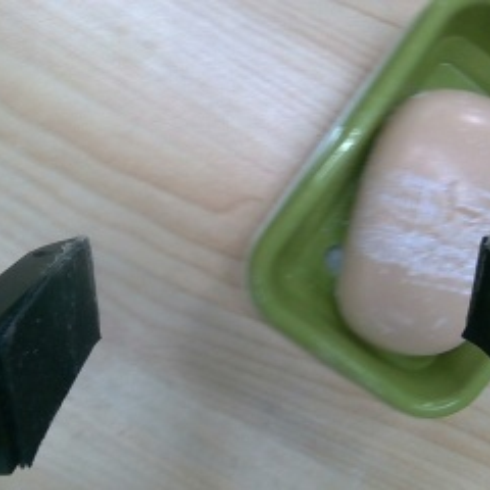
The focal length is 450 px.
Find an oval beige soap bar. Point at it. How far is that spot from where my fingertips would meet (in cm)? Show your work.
Where the fingertips would meet: at (293, 270), depth ≈ 11.2 cm
Oval beige soap bar: at (450, 170), depth ≈ 14.1 cm
Forward = object depth − fingertip depth = 14.1 − 11.2 = 2.9 cm
Right of the fingertips ≈ 5.2 cm
Down from the fingertips ≈ -3.0 cm
Distance = √(forward² + right² + down²) = √(2.9² + 5.2² + (-3.0)²) = 6.7 cm
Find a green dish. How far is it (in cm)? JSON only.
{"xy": [482, 45], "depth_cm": 15.8}
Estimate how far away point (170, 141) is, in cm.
17.2
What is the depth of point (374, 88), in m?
0.137
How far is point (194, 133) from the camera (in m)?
0.172
